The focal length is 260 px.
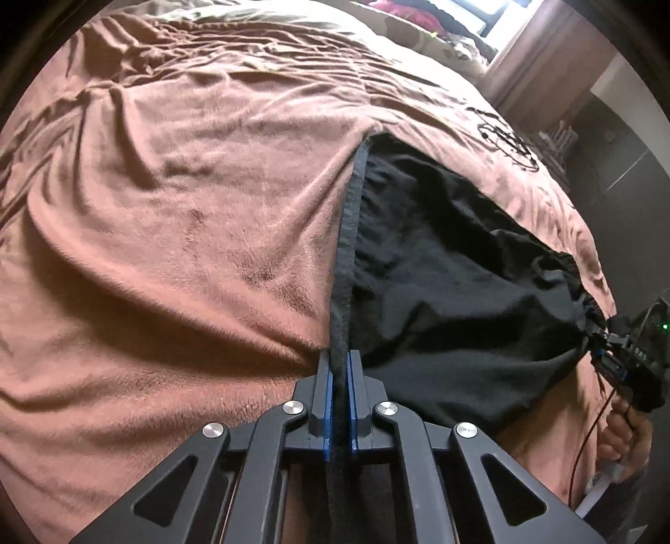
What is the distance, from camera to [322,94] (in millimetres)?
251

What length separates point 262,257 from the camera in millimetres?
144

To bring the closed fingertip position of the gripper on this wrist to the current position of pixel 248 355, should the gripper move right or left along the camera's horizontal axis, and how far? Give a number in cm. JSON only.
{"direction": "left", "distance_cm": 4.2}

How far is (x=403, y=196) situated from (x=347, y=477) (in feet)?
0.651

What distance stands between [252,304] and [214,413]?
0.194 ft

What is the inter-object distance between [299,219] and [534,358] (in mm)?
200

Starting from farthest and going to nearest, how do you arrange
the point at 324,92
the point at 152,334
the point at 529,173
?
the point at 529,173, the point at 324,92, the point at 152,334

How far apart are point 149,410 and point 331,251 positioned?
138 mm

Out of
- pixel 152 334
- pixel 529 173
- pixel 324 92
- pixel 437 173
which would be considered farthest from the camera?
pixel 529 173

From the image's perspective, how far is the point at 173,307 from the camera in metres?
0.112

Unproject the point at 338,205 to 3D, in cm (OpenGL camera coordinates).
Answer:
(0.1, 6.2, -18.1)

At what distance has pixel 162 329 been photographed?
0.347ft

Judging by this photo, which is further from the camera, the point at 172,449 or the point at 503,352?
the point at 503,352

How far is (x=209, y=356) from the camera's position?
11.0cm

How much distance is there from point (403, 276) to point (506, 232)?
0.140 m

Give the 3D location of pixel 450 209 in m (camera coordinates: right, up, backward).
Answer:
(0.101, 0.070, -0.203)

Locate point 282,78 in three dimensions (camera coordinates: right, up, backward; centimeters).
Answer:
(-6.9, 26.7, -23.7)

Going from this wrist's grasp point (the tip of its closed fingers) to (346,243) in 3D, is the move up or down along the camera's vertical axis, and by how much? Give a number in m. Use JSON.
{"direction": "up", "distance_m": 0.062}

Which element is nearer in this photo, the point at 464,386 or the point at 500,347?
the point at 464,386

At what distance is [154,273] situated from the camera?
0.381ft

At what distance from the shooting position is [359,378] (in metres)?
0.092

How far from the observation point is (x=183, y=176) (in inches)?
5.90

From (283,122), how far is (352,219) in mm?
135

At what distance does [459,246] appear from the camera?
0.650 ft

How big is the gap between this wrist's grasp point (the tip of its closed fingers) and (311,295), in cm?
3.6

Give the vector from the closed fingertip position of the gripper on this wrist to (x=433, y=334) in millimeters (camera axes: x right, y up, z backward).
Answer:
(59, 7, -17)
